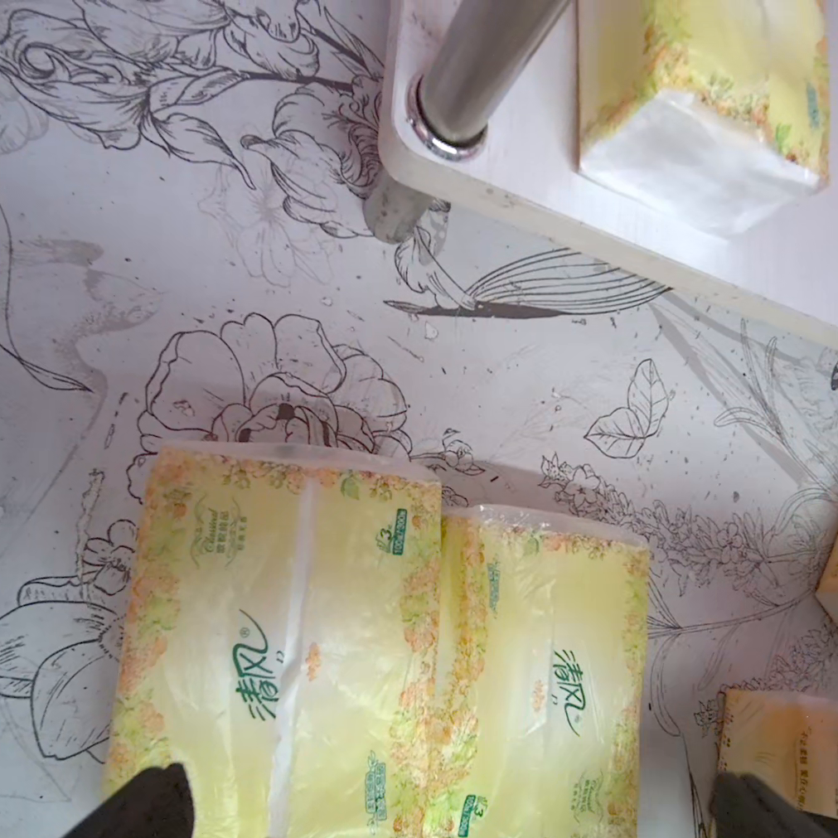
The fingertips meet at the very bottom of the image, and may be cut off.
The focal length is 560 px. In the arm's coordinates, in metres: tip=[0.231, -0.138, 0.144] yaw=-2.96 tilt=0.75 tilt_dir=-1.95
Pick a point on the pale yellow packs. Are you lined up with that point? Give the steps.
Pale yellow packs: at (278, 656)
Going straight down, the gripper lands at: (324, 699)
Gap right in the picture: about -0.015 m
Gap up in the picture: about 0.014 m
Picture right, in the arm's axes = (cos(yaw), sin(yaw)) = (cos(-2.96), sin(-2.96)) = (-0.984, -0.181)
Picture up, in the arm's axes = (-sin(yaw), cos(yaw)) = (0.181, -0.984)
Move = gap right * picture right + gap up * picture up = -0.015 * (-0.984, -0.181) + 0.014 * (0.181, -0.984) = (0.017, -0.011) m
Target = tip + move = (0.231, -0.138) + (0.017, -0.011) = (0.248, -0.149) m
Length of the move = sqrt(0.017^2 + (-0.011)^2) = 0.02025 m
Lined up (within 0.02 m)? 0.02025 >= 0.02, so no
